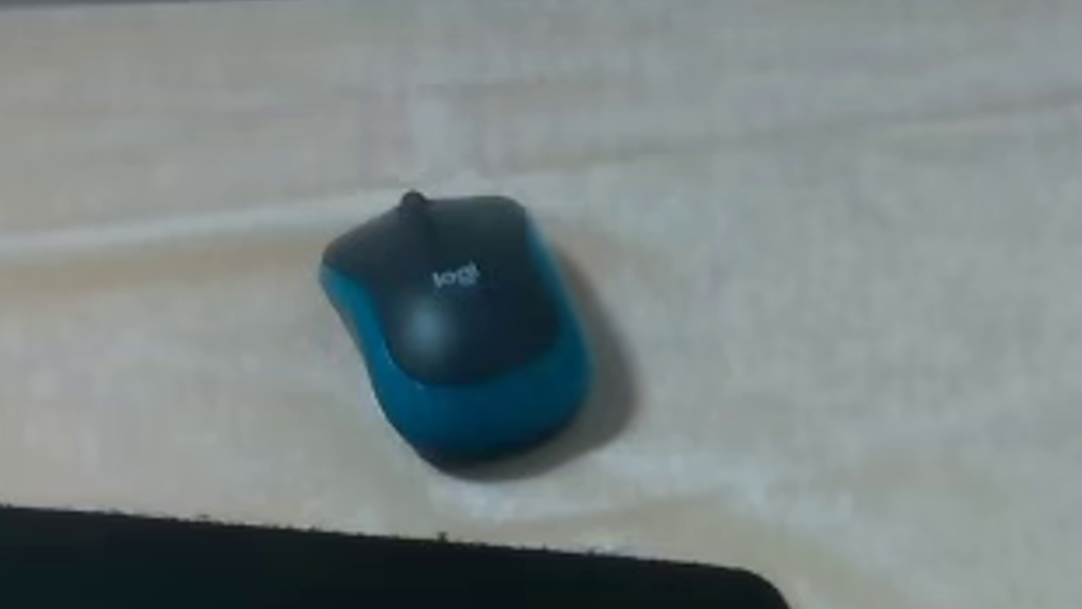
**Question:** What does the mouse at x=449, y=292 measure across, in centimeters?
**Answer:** 5.4

